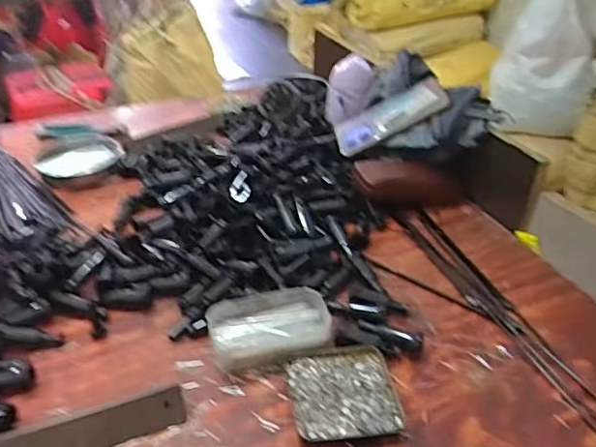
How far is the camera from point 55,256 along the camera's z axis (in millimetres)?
602

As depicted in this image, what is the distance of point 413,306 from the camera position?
0.599 m

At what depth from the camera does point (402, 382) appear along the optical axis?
1.709 feet

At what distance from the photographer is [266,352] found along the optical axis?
0.519 m

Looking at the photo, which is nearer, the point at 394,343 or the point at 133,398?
the point at 133,398

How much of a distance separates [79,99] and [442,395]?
60.97 inches

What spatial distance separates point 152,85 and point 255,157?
1.088 m

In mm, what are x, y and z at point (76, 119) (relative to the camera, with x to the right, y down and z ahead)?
(-407, -192, 982)

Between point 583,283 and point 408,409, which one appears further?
point 583,283

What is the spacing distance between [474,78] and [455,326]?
56.79 inches

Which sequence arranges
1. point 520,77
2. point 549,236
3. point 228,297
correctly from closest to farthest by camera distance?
point 228,297 → point 549,236 → point 520,77

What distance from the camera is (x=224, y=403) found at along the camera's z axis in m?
0.500

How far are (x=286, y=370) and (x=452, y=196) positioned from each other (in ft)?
1.197

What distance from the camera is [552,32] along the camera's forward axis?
1631 mm

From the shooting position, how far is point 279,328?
0.545 metres

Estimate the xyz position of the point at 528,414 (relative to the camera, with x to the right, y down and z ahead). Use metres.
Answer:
(0.206, 0.171, 0.498)

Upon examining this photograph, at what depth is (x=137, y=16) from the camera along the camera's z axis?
187.4 centimetres

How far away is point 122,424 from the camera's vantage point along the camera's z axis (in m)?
0.469

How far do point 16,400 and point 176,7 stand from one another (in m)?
1.660

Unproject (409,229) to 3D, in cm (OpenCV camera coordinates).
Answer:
(14.2, 0.8, 70.2)

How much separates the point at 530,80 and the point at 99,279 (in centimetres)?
151.3

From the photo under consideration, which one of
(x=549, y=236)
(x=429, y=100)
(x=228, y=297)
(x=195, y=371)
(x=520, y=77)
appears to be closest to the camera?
(x=195, y=371)

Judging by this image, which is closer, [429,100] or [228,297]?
[228,297]
